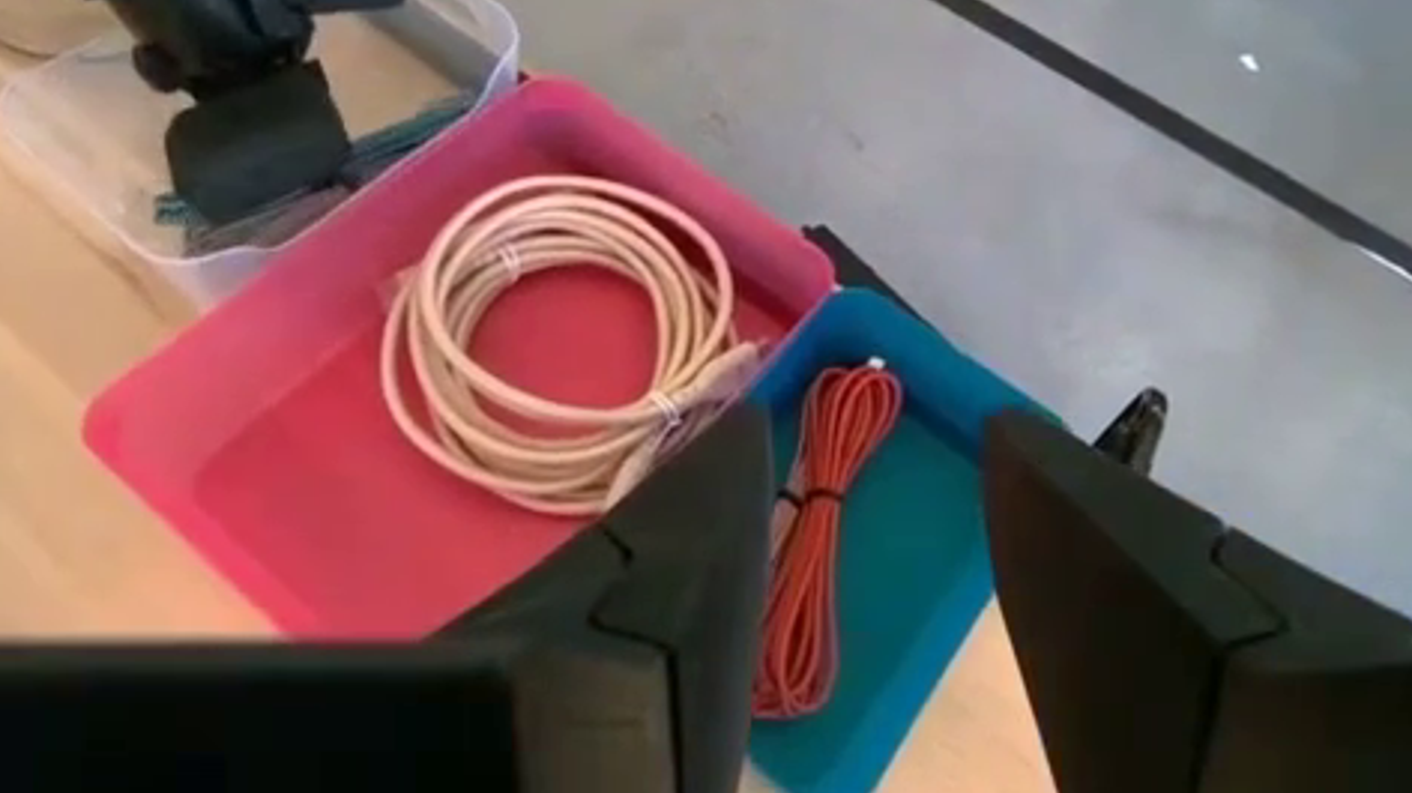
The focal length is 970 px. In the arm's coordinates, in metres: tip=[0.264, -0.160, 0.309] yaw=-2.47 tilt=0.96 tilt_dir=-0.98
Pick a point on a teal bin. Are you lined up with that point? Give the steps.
Teal bin: pixel (934, 555)
Where the gripper would land if lowered straight down: (732, 788)
Offset right in the picture ≈ 0.089 m
Offset up in the picture ≈ 0.096 m
Picture right, in the arm's axes = (cos(yaw), sin(yaw)) = (cos(-2.47), sin(-2.47)) = (-0.783, -0.622)
Picture up, in the arm's axes = (-sin(yaw), cos(yaw)) = (0.622, -0.783)
Move = offset right × picture right + offset up × picture up = 0.089 × (-0.783, -0.622) + 0.096 × (0.622, -0.783) = (-0.010, -0.131) m
Goal = tip + move = (0.264, -0.160) + (-0.010, -0.131) = (0.254, -0.291) m
Distance to move = √((-0.010)² + (-0.131)²) = 0.131 m
Lined up (within 0.02 m)? 0.131 ≥ 0.02, so no
